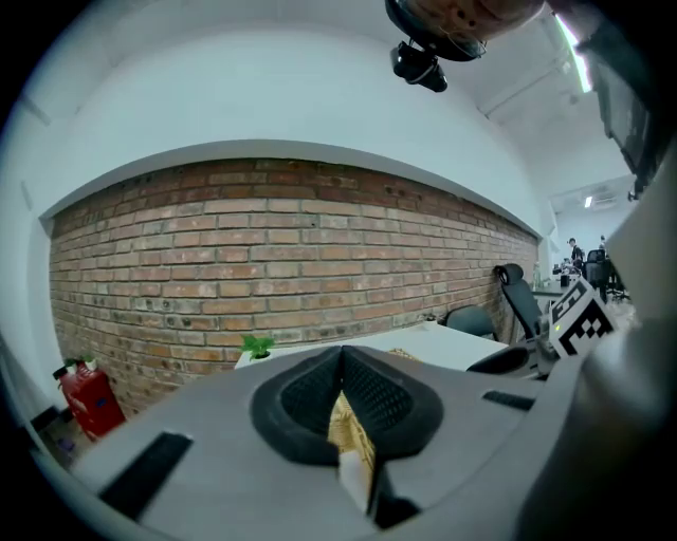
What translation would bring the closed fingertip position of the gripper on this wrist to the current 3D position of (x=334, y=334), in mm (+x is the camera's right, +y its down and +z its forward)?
(-25, 186, 449)

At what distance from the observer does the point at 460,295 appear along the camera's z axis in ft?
2.541

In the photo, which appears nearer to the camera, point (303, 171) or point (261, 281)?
point (261, 281)

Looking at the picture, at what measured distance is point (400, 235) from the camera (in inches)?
25.94

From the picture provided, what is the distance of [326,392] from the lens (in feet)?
0.263

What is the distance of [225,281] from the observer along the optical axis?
46.1 centimetres

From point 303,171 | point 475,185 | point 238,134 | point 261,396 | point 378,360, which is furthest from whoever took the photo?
point 475,185

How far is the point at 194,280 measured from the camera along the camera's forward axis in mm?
427

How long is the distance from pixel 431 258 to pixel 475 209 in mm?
622

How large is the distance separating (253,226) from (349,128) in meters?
0.479

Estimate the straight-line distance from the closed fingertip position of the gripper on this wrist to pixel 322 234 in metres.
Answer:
0.490

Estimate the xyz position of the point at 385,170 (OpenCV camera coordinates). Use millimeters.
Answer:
(188, -405, 579)

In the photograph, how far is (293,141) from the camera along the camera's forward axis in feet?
1.318

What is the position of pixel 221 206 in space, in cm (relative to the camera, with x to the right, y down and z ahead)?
(-40.9, -21.9, 46.1)

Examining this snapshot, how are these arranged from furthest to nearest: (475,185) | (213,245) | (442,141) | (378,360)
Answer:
(475,185)
(442,141)
(213,245)
(378,360)

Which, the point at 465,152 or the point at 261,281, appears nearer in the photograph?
the point at 261,281

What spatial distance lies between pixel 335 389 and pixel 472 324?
0.934 metres

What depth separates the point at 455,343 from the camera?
435mm

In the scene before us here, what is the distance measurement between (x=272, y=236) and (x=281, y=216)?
0.079m

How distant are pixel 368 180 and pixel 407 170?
0.553 ft

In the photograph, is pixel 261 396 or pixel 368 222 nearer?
pixel 261 396

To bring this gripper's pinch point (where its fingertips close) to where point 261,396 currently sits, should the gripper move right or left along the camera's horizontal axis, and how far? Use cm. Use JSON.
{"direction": "left", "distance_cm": 3.7}

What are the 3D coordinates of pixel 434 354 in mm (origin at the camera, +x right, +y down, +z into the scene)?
(283, 255, 403)

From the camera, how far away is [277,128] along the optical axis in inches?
14.98

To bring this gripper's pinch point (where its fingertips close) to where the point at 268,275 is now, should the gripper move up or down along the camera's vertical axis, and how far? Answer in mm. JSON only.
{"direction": "up", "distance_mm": 34}

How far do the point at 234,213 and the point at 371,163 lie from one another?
0.531 meters

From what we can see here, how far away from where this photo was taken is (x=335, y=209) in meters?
0.579
